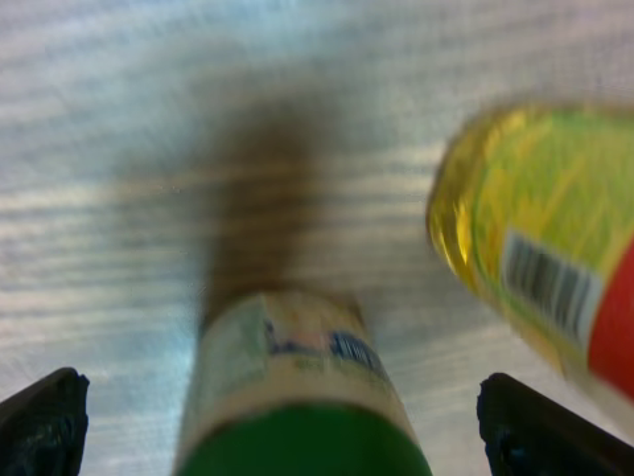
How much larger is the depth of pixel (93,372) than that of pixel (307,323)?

0.9 inches

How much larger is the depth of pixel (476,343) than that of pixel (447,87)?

1.4 inches

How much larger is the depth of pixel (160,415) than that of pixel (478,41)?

1.2 inches

